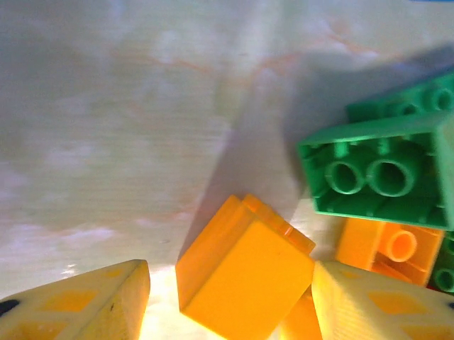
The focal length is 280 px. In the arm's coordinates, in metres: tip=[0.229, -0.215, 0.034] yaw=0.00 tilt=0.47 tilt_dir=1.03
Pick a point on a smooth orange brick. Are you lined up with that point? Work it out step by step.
Smooth orange brick: pixel (245, 283)
Spot straight below the gripper: (230, 256)
Gap right in the picture ≈ 0.004 m
Gap up in the picture ≈ -0.007 m
Picture right, in the arm's axes = (cos(yaw), sin(yaw)) = (cos(0.00), sin(0.00)) = (1.000, 0.000)
Picture up, in the arm's axes = (-sin(yaw), cos(yaw)) = (0.000, 1.000)
Move = gap right * picture right + gap up * picture up = 0.004 * (1.000, 0.000) + (-0.007) * (0.000, 1.000) = (0.004, -0.007) m
Goal = tip + move = (0.229, -0.215) + (0.004, -0.007) = (0.233, -0.222) m
Distance to move = sqrt(0.004^2 + (-0.007)^2) = 0.008 m
Lined up (within 0.02 m)? 0.008 < 0.02, so yes
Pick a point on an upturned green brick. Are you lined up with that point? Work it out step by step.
Upturned green brick: pixel (372, 170)
Spot straight below the gripper: (230, 256)
Gap right in the picture ≈ 0.046 m
Gap up in the picture ≈ 0.030 m
Picture right, in the arm's axes = (cos(yaw), sin(yaw)) = (cos(0.00), sin(0.00)) = (1.000, 0.000)
Picture up, in the arm's axes = (-sin(yaw), cos(yaw)) = (0.000, 1.000)
Move = gap right * picture right + gap up * picture up = 0.046 * (1.000, 0.000) + 0.030 * (0.000, 1.000) = (0.046, 0.030) m
Goal = tip + move = (0.229, -0.215) + (0.046, 0.030) = (0.275, -0.185) m
Distance to move = sqrt(0.046^2 + 0.030^2) = 0.055 m
Lined up (within 0.02 m)? 0.055 >= 0.02, so no
